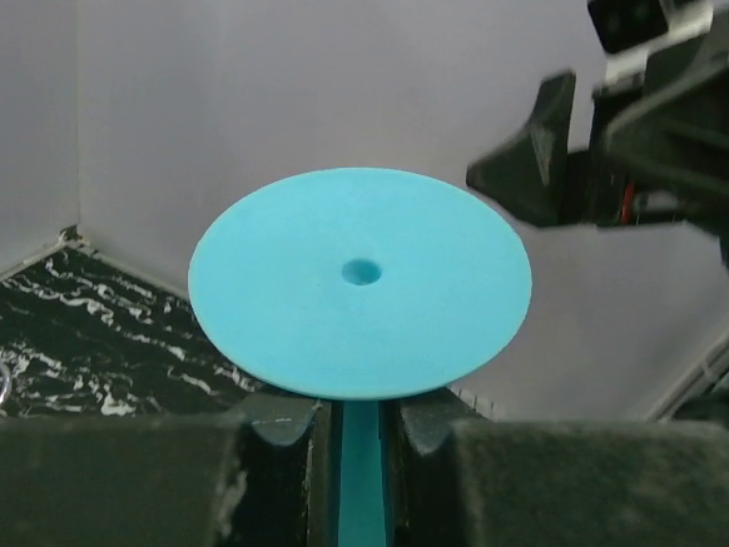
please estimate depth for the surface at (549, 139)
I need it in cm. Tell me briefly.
It's roughly 28.8 centimetres from the lens.

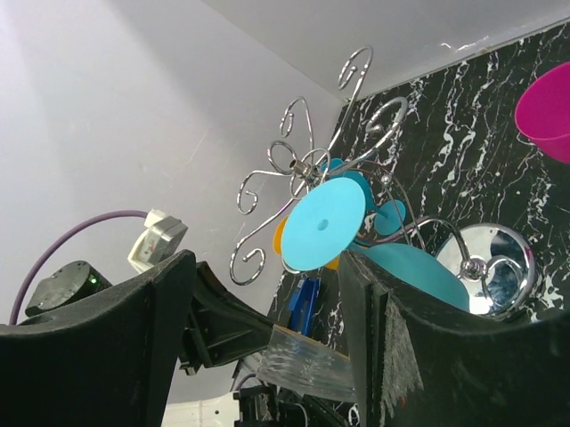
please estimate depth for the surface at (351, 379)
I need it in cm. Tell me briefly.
It's roughly 32.6 centimetres from the lens.

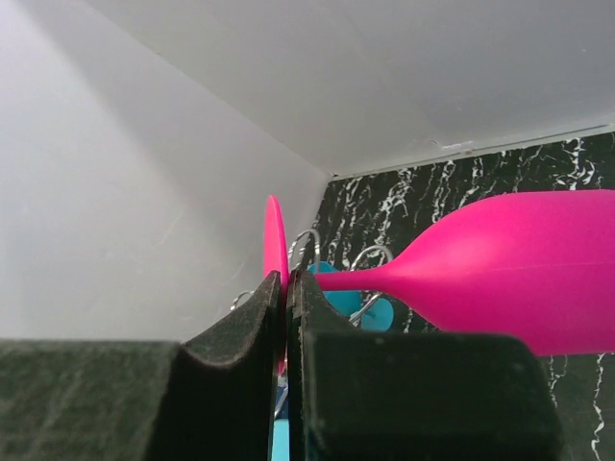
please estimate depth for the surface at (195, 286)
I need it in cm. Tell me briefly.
It's roughly 85.4 centimetres from the lens.

